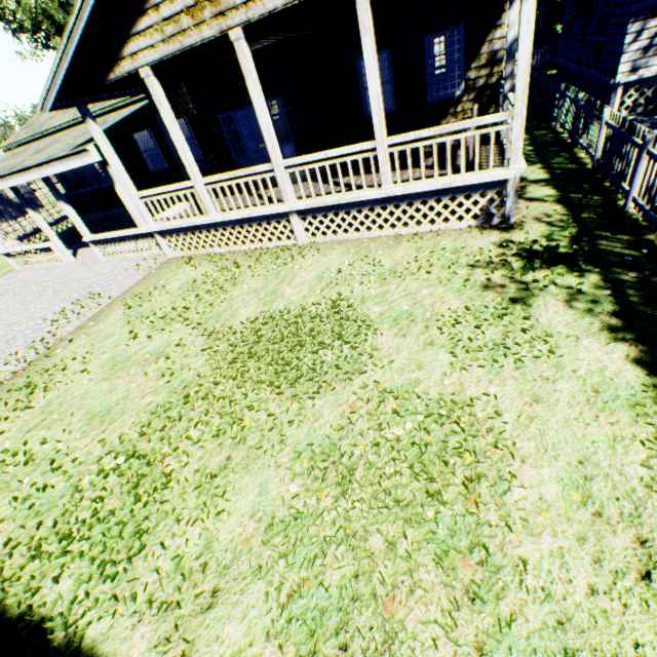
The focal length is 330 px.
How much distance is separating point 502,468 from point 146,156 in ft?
57.0

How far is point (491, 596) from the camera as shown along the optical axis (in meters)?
2.52

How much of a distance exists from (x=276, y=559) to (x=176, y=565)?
1.05 m

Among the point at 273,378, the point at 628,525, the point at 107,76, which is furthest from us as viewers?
the point at 107,76

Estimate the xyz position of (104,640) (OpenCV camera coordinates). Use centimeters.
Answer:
(-200, 278, 293)

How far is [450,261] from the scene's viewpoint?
6.46 m

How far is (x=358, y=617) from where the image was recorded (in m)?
2.62

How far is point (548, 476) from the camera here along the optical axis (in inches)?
121

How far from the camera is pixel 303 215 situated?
8.51m

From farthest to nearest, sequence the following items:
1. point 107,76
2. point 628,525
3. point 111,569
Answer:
1. point 107,76
2. point 111,569
3. point 628,525

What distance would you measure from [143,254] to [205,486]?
1056cm

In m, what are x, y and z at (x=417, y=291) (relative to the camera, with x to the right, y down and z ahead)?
(1.61, -0.68, 5.94)

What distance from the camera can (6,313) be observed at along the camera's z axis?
34.9 ft

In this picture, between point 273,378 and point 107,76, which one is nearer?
point 273,378

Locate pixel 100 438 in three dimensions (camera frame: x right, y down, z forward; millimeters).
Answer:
(-3455, 1669, 4969)

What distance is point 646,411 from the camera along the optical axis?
332 centimetres

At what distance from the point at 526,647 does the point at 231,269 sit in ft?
28.2

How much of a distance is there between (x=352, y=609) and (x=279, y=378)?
2.94 meters

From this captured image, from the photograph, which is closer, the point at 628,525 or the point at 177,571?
the point at 628,525

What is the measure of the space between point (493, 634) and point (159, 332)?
7123 millimetres

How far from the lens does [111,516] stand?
3.88m

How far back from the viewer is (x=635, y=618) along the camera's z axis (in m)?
2.26

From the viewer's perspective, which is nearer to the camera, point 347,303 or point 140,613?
point 140,613
